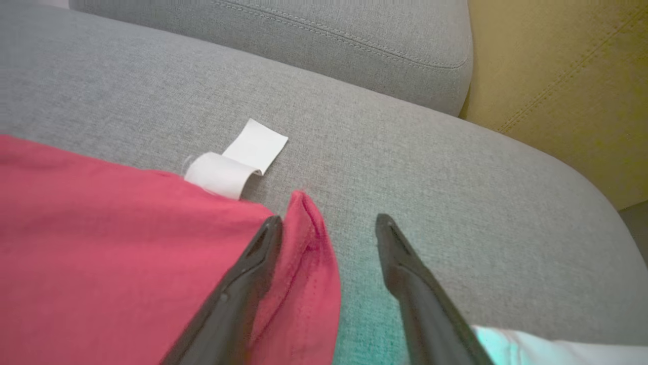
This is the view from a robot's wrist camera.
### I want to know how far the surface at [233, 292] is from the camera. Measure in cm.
Maybe 6.9 cm.

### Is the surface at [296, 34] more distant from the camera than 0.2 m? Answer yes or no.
yes

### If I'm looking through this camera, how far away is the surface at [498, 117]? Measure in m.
0.315 m.

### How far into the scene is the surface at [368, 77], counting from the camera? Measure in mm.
Estimated at 296 mm.

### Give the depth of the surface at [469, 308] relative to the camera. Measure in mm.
Roughly 121 mm.

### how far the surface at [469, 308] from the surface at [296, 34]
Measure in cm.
Roughly 30.6 cm.

